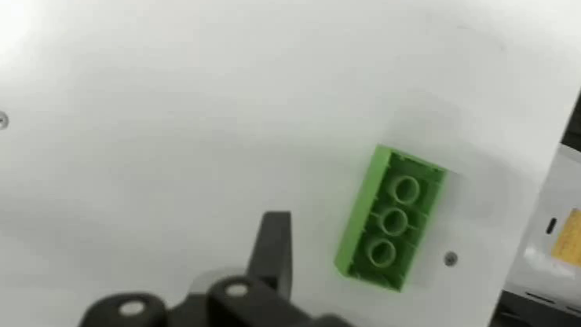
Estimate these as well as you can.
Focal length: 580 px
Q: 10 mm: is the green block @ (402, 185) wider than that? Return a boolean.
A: True
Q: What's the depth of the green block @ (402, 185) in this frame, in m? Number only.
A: 0.282
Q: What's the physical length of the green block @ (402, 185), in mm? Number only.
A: 65
